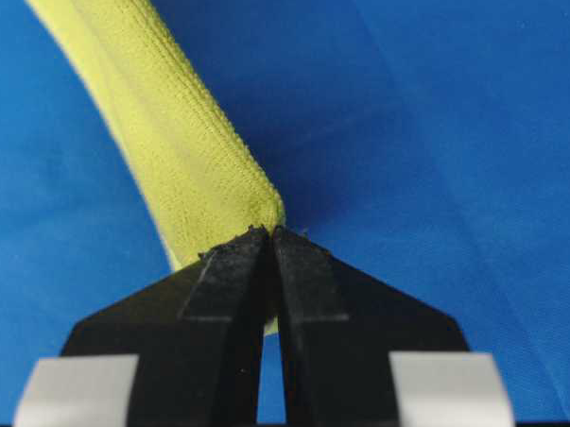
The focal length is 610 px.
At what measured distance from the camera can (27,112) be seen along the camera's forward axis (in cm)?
31.8

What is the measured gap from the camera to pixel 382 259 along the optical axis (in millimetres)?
310

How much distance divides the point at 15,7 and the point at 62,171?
0.327 ft

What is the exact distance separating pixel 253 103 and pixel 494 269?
151 millimetres

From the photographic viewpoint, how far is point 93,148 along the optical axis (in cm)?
31.2

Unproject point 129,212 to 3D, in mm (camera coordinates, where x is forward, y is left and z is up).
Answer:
(305, 77, 1)

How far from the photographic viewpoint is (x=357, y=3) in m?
0.346

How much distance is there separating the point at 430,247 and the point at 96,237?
16.7 cm

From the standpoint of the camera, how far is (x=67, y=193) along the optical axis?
12.11 inches

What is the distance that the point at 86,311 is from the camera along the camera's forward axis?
11.67 inches

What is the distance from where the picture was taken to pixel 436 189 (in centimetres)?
31.8

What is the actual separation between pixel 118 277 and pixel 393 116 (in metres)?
0.165

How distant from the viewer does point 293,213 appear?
31.5 cm

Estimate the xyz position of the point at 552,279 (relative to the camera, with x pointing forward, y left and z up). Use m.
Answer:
(0.307, -0.133, -0.033)

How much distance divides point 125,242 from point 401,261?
138 millimetres

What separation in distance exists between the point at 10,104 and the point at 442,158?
227mm

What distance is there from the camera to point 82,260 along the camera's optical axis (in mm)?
301

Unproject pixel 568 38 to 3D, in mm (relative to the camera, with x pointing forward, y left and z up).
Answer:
(339, -155, 96)
